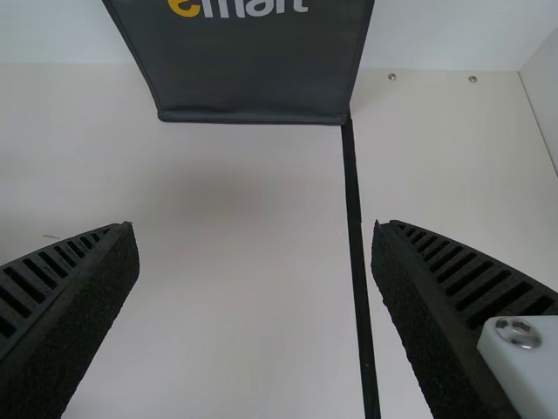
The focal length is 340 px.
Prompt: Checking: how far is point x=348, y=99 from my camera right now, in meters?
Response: 0.502 m or so.

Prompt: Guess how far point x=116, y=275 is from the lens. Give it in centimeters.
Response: 9.9 cm.

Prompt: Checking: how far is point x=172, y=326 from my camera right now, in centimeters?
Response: Roughly 41.2 cm from the viewpoint.

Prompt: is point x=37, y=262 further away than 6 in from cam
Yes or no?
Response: No.

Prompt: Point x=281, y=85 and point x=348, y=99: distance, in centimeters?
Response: Roughly 10.2 cm.

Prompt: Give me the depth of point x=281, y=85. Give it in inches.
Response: About 18.9 in from the camera.

